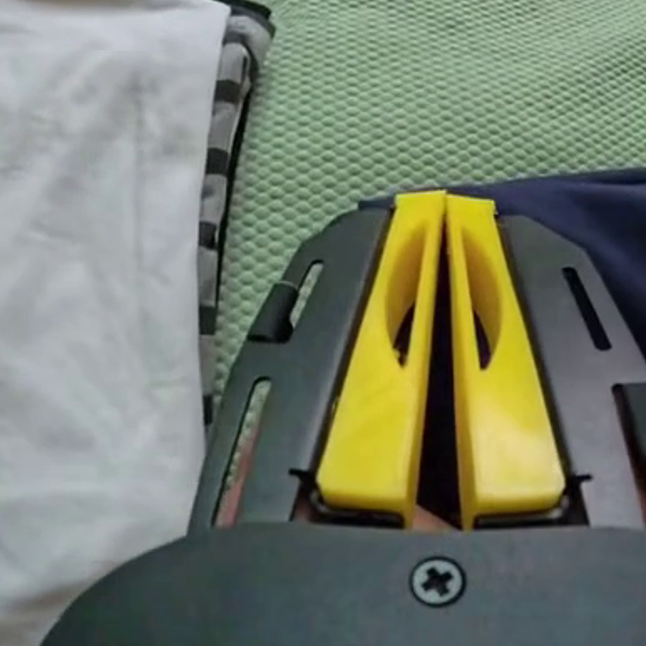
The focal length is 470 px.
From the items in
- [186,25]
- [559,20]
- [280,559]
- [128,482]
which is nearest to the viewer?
[280,559]

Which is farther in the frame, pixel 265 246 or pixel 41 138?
pixel 265 246

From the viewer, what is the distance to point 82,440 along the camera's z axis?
16.9 centimetres

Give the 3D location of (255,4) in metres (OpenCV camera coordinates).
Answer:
(-0.054, -0.195, 0.256)

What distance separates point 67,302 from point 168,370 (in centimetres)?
4.8

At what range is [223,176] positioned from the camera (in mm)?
214

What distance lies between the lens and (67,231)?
18.1 cm

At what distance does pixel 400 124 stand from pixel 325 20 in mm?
99

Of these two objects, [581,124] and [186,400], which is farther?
[581,124]

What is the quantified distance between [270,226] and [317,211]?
0.081ft

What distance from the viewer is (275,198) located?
238mm

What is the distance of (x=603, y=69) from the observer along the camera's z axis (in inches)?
9.52

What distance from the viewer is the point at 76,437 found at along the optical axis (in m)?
0.169

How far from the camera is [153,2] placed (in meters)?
0.210

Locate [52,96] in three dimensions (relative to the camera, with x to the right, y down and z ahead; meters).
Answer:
(-0.128, -0.092, 0.184)

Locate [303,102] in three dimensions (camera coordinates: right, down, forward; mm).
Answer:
(-15, -123, 250)

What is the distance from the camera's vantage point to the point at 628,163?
22.3 cm

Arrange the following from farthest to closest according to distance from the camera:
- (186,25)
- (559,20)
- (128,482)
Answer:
(559,20) > (186,25) > (128,482)

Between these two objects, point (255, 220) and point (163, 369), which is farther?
point (255, 220)

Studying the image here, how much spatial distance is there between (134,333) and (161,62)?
0.126 m

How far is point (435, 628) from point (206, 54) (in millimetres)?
242

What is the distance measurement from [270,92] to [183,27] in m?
0.064

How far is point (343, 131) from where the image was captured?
24.4cm
